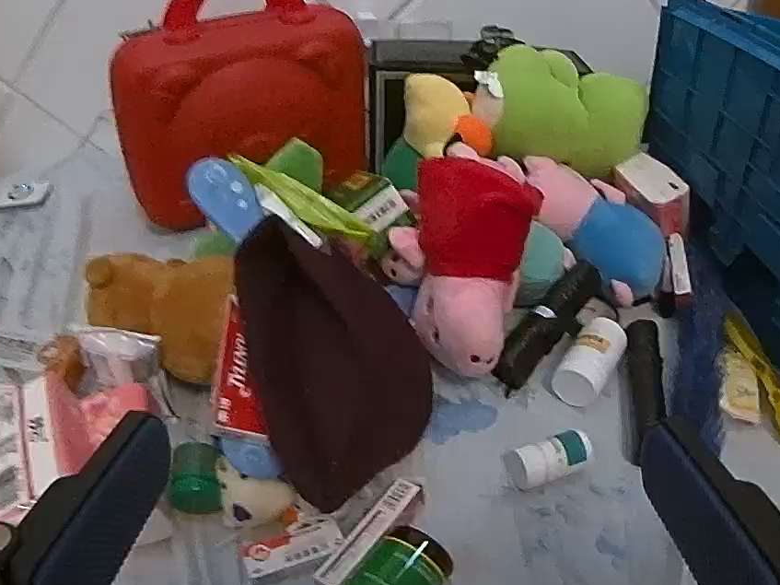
Does moving the red bear-shaped case at (236,92) to the image centre require increasing its x-coordinate?
yes
A caption banner slides in from one edge of the photo. From which edge, top or bottom, must it come to cover the brown bear before the green plush?
bottom
Going straight to the green plush from the dark maroon beanie, does the wrist move toward the image's right or left side?
right
Held up as a printed transparency and seen from its printed side, which side of the green plush would the brown bear be on, left or right?
left
Hooking the brown bear and towing it leftward across the picture would take it which way, away from the centre or toward the centre?
away from the centre
